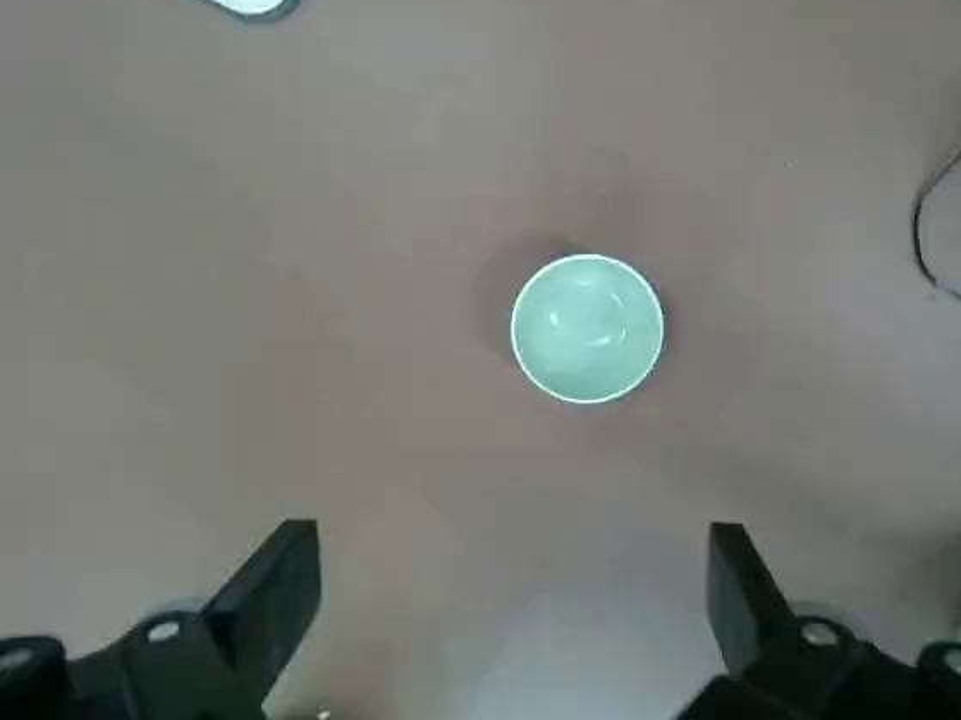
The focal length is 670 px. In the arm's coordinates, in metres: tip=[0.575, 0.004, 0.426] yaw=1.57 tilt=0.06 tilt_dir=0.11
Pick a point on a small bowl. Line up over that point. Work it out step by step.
Small bowl: at (588, 329)
Going straight down, the gripper lands at: (548, 290)
Gap right in the image: about 0.034 m
Gap up in the image: about -0.035 m
Image right, in the arm's axes = (cos(yaw), sin(yaw)) = (cos(1.57), sin(1.57)) = (0.001, 1.000)
Image up, in the arm's axes = (-sin(yaw), cos(yaw)) = (-1.000, 0.001)
Move = gap right * image right + gap up * image up = 0.034 * (0.001, 1.000) + (-0.035) * (-1.000, 0.001) = (0.035, 0.034) m
Target = tip + move = (0.575, 0.004) + (0.035, 0.034) = (0.610, 0.038) m
Distance to move = sqrt(0.035^2 + 0.034^2) = 0.049 m
Lined up already (within 0.02 m)? 0.049 >= 0.02, so no
